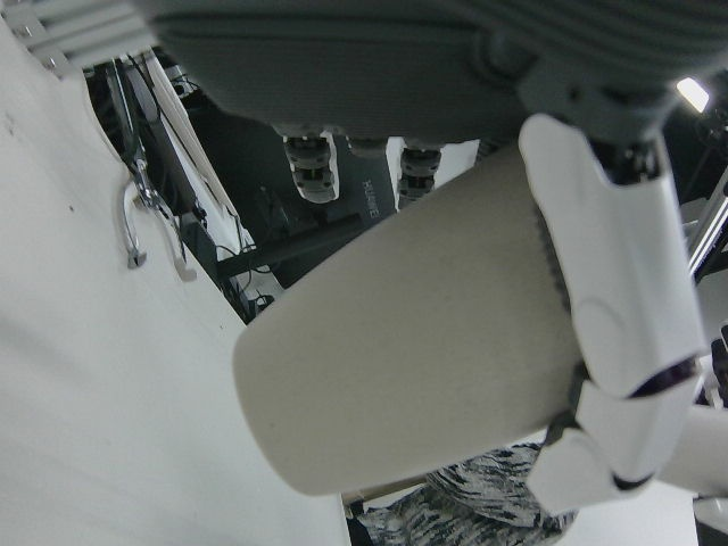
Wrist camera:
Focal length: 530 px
So how far away from us is the spot at pixel (267, 87) in this picture (cm)? Tell me briefly.
Around 8.1 centimetres.
In three-dimensional space, how far apart are the spot at pixel (185, 27) and the spot at pixel (309, 289) (cm)? Tell me briefly.
Straight line: 6.7 centimetres.
How far into the scene is the spot at pixel (10, 85), counting from the camera (cm)? Tell me briefly.
Roughly 41.8 centimetres.
Camera-wise, the spot at pixel (85, 364) or the spot at pixel (309, 289), which is closer? Tell me briefly.
The spot at pixel (309, 289).
